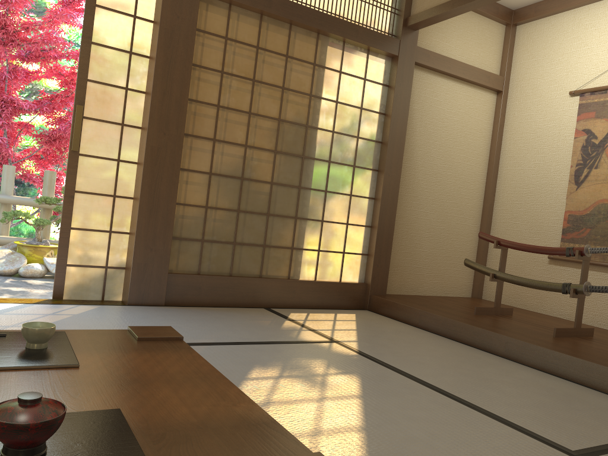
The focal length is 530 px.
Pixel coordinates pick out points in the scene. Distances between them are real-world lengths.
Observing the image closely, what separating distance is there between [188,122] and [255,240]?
3.35 feet

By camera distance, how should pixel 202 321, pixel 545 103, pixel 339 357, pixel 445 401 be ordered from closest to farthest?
pixel 445 401 < pixel 339 357 < pixel 202 321 < pixel 545 103

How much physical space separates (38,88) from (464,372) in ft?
28.3

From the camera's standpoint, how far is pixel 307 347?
2.99m

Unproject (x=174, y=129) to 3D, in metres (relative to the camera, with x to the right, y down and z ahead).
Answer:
(-0.89, -0.68, 3.64)

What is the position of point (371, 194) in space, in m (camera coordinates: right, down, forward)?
(0.60, -0.30, 4.65)

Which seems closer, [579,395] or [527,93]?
[579,395]

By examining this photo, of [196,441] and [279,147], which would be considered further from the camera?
[279,147]

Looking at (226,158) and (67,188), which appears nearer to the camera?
(67,188)

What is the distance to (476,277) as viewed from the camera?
5320 mm

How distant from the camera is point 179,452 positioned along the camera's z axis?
2.72ft

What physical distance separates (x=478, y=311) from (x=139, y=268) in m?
2.59

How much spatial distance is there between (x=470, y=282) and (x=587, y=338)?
5.61ft

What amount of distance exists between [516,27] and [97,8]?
156 inches

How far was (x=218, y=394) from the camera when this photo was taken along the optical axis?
1.10 meters

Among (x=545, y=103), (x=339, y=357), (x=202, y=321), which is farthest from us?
(x=545, y=103)

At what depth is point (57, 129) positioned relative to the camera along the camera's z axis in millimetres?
6349

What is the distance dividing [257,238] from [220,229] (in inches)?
12.6

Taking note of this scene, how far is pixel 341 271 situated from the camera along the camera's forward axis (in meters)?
4.54

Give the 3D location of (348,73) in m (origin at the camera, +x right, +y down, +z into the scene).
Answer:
(0.38, -1.30, 4.43)

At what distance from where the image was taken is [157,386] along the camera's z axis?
1.11m

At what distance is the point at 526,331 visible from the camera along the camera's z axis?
366 cm

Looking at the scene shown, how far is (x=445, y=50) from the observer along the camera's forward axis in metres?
4.92
